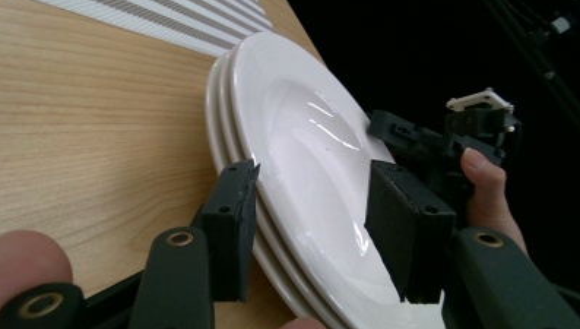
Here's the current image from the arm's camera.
Hey, which is nearer the camera, pixel (481,160) or pixel (284,296)?
[1] pixel (481,160)
[2] pixel (284,296)
=> 2
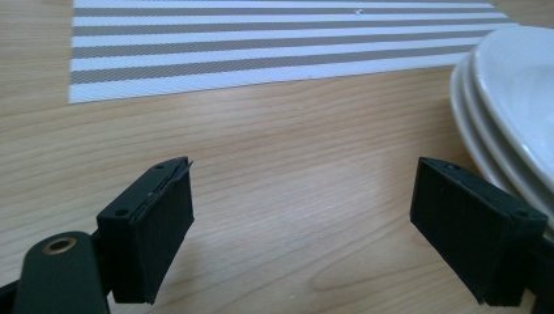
Hey, which is nearer the camera, pixel (144,147) or pixel (344,41)?
[1] pixel (344,41)
[2] pixel (144,147)
=> 2
